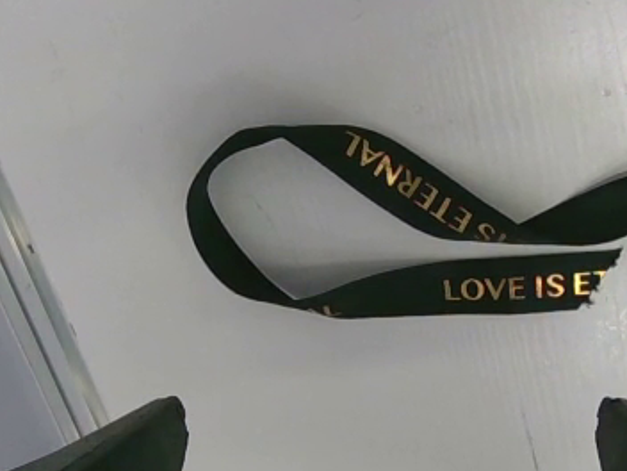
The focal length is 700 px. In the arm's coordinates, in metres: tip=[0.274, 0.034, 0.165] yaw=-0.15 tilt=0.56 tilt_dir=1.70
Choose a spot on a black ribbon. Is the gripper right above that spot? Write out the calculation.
Black ribbon: pixel (374, 163)
Where the gripper would land: (454, 250)
Gap right in the image ≈ -0.032 m
Gap up in the image ≈ 0.036 m
Image right, in the arm's axes = (cos(yaw), sin(yaw)) = (cos(-0.15), sin(-0.15)) = (0.989, -0.149)
Image up, in the arm's axes = (-sin(yaw), cos(yaw)) = (0.149, 0.989)
Move = gap right × image right + gap up × image up = -0.032 × (0.989, -0.149) + 0.036 × (0.149, 0.989) = (-0.026, 0.040) m
Target = tip + move = (0.274, 0.034) + (-0.026, 0.040) = (0.248, 0.074) m
Length of the move = √((-0.026)² + 0.040²) = 0.048 m
Lined up (within 0.02 m)? 0.048 ≥ 0.02, so no
